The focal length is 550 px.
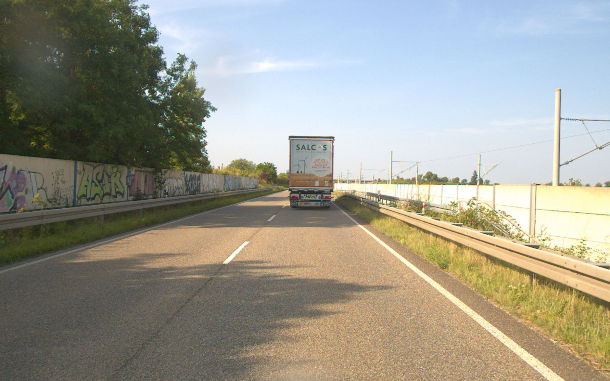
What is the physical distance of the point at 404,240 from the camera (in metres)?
13.9

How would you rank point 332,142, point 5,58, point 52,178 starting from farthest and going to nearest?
point 332,142 > point 52,178 > point 5,58

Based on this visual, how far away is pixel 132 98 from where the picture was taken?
77.7 feet

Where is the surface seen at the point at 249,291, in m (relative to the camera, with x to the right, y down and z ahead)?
(-0.77, 1.34, 7.72)

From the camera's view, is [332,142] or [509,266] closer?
[509,266]

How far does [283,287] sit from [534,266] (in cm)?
344

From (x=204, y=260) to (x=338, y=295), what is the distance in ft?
13.1

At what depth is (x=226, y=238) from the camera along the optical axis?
587 inches

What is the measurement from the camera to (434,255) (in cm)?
1080

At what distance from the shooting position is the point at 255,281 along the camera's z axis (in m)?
8.58

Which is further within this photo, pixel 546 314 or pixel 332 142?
pixel 332 142

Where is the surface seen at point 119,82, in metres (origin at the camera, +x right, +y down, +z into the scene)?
(-7.37, -4.09, 22.15)

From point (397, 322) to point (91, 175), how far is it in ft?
61.9

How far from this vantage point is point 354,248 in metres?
13.2

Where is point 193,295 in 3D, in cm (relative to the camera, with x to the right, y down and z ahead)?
(-151, 136, 755)

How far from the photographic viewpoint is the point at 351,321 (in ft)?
20.3

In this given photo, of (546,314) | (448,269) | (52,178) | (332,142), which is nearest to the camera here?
(546,314)

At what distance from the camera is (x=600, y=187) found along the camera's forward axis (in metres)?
20.7

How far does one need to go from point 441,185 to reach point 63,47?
34211 millimetres

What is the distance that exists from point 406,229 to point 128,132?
1267 cm

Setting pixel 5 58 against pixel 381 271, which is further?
pixel 5 58

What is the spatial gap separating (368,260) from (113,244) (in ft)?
20.7

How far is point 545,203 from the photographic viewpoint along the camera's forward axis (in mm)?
23248
